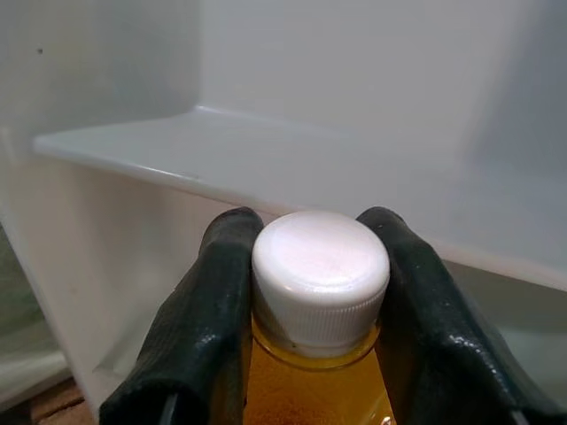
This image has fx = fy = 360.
(1) I'd like to know which is nearer the camera: pixel [81, 207] or the white cap at [320, 277].
Solution: white cap at [320, 277]
(2) How much greater is the camera distance to pixel [434, 154] than to pixel [321, 325] (inches)? Round it.
Solution: 4
(3) So which is further, pixel [236, 324] or pixel [80, 336]?
Solution: pixel [80, 336]
(4) What distance separates pixel [303, 218] from the camera (inches)? Round it.
Solution: 3
(5) Need depth of pixel [243, 271] from the camera. Report lengths in inches. Round it.
Solution: 3
